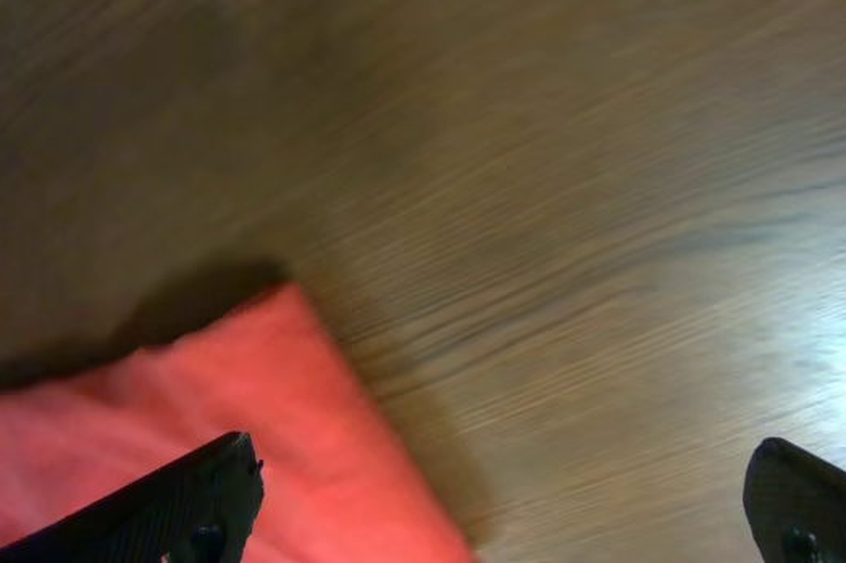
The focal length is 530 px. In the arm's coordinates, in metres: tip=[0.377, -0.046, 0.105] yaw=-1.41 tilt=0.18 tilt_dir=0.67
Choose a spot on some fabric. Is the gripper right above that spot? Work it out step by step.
Fabric: pixel (254, 376)
Spot straight below the gripper: (529, 282)
Gap right in the picture: about -0.119 m
Gap up in the picture: about -0.047 m
Picture right, in the arm's axes = (cos(yaw), sin(yaw)) = (cos(-1.41), sin(-1.41)) = (0.160, -0.987)
Picture up, in the arm's axes = (-sin(yaw), cos(yaw)) = (0.987, 0.160)
Move = gap right * picture right + gap up * picture up = -0.119 * (0.160, -0.987) + (-0.047) * (0.987, 0.160) = (-0.065, 0.110) m
Target = tip + move = (0.377, -0.046) + (-0.065, 0.110) = (0.312, 0.064) m
Length of the move = sqrt((-0.065)^2 + 0.110^2) = 0.128 m
Lined up (within 0.02 m)? 0.128 >= 0.02, so no
